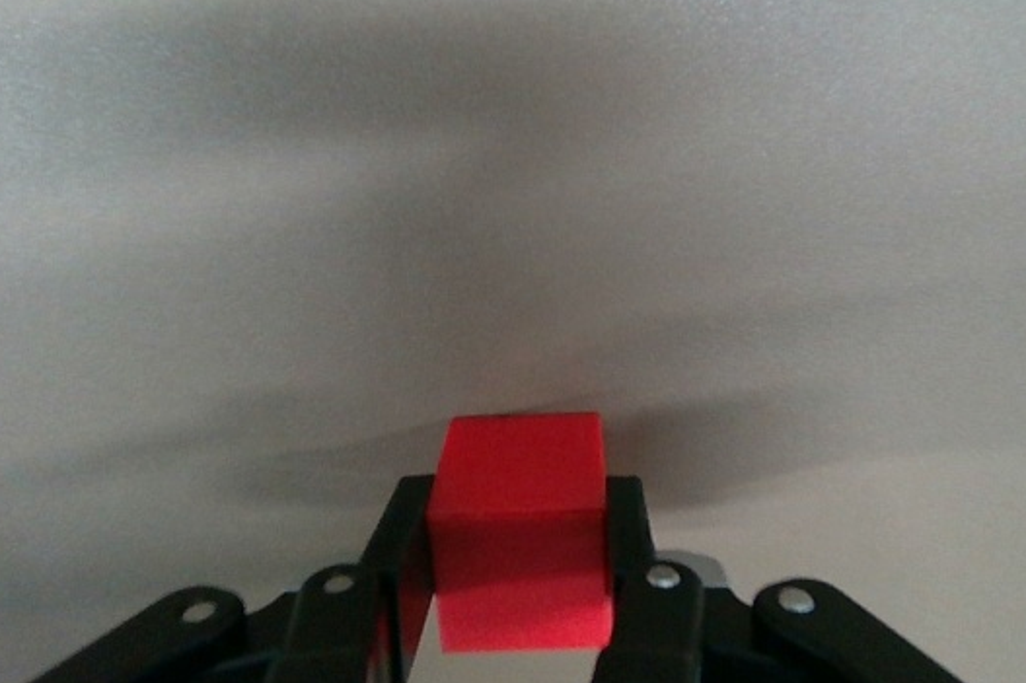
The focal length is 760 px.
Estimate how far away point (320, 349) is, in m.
0.169
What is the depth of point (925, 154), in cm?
15.6
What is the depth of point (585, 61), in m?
0.150
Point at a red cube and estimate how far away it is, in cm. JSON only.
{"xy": [518, 497], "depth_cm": 14.5}
